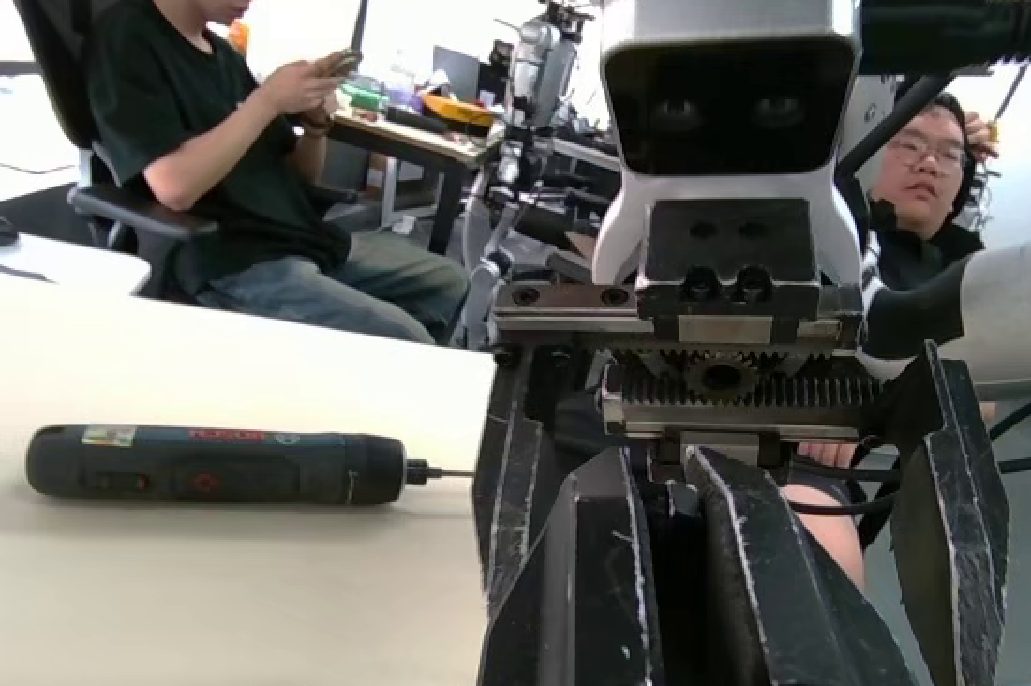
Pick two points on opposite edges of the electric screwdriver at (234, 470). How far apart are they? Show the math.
Real size ≈ 3.8 cm
Edge pixels: (234, 502), (236, 429)
Apparent size = √((236 − 234)² + (502 − 429)²) = 73 px
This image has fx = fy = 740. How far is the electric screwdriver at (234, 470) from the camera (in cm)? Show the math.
Distance = focal length × real size ÷ apparent size = 740 × 3.8 ÷ 73 = 38.5 cm
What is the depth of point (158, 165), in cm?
115.3
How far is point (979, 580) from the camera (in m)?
0.104
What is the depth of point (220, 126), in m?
1.212
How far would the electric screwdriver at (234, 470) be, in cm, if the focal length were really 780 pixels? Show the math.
Distance = focal length × real size ÷ apparent size = 780 × 3.8 ÷ 73 = 40.6 cm
